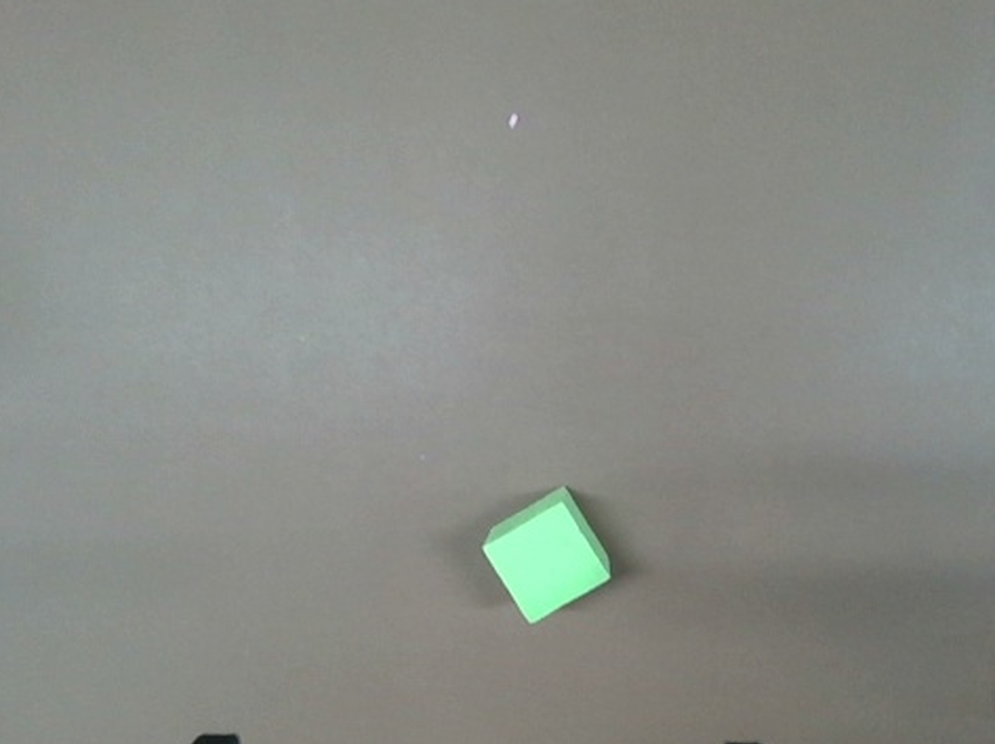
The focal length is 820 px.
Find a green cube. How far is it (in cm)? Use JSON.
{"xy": [550, 560], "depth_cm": 52.2}
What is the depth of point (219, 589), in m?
0.600
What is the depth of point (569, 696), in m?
0.593
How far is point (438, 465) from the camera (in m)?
0.578
